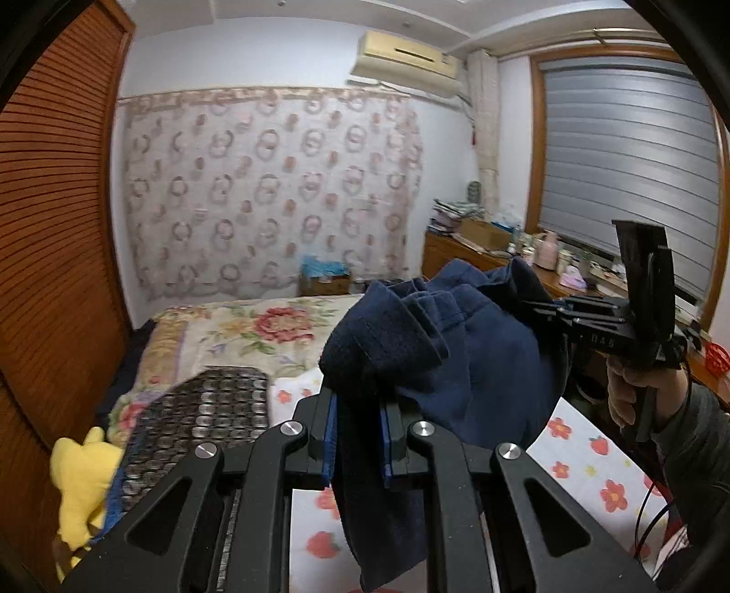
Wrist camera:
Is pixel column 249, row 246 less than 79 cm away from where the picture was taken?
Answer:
no
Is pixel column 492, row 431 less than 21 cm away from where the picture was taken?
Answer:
yes
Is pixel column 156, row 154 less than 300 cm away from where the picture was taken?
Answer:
yes
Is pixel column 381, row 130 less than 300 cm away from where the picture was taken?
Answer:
yes
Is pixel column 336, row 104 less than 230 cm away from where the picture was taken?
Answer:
yes
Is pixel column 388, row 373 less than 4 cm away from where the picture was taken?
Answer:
no
